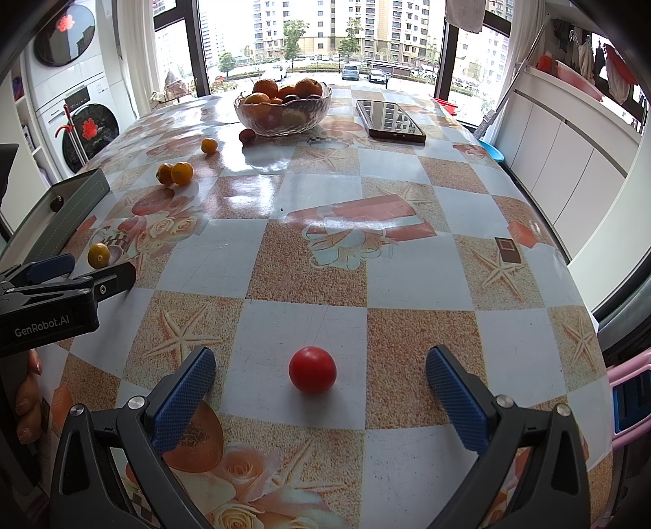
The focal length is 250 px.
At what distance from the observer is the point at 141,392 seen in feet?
0.322

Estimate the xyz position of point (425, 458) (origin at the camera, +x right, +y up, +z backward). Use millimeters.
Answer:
(47, -79, -82)

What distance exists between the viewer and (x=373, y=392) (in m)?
0.103

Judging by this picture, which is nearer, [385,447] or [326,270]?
[385,447]

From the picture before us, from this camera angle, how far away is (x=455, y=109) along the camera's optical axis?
1168 millimetres

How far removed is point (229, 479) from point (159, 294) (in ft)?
0.375

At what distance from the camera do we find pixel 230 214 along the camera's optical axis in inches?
6.88

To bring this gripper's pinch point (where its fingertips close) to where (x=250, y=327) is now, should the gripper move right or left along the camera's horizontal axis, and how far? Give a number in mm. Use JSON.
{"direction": "left", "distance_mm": 36}

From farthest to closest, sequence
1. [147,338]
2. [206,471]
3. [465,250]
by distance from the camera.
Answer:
[465,250] → [147,338] → [206,471]

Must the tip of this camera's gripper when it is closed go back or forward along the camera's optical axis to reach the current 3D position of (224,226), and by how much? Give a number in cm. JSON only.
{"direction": "forward", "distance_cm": 3.8}

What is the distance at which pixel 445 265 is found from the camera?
5.72 inches

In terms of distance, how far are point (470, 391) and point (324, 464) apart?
0.065 metres

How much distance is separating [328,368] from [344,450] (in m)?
0.038

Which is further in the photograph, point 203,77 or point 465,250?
point 203,77

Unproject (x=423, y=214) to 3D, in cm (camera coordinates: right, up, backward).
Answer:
(7.9, 4.9, -17.4)

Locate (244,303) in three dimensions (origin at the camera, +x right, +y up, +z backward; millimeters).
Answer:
(-40, -13, -131)

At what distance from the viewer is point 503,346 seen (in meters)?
0.111

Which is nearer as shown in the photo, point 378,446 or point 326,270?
point 378,446

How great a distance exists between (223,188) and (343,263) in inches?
5.20

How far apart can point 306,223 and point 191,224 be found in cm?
8.9

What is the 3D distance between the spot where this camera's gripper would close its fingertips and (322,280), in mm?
37

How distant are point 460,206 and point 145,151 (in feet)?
1.421

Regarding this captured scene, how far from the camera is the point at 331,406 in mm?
100

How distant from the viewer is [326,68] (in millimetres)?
2670

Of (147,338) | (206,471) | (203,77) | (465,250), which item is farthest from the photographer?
(203,77)

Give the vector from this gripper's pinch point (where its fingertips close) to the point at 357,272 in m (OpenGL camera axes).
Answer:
(0.021, 0.040, -0.014)

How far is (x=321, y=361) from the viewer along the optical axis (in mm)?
97
